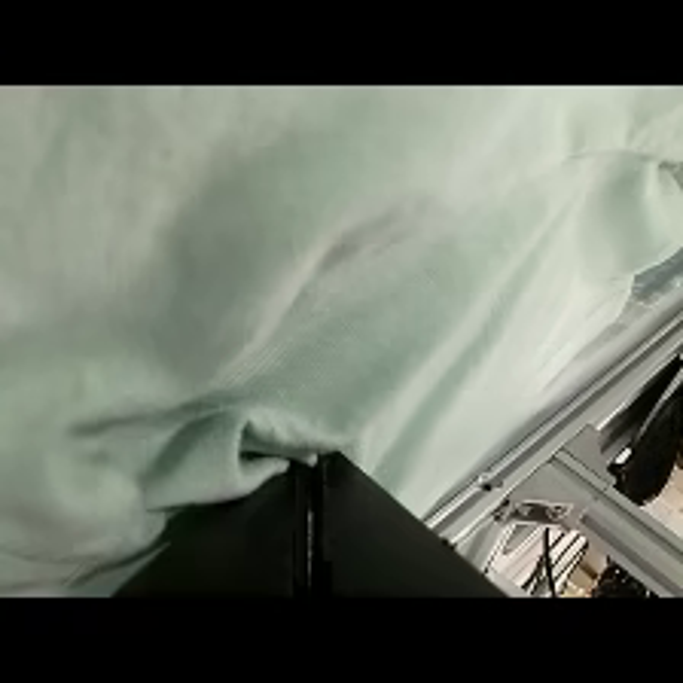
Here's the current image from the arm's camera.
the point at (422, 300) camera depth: 0.175 meters
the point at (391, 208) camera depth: 0.139 meters
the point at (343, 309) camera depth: 0.158 meters
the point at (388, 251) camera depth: 0.154 meters
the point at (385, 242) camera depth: 0.150 meters
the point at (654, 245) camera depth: 0.261 meters
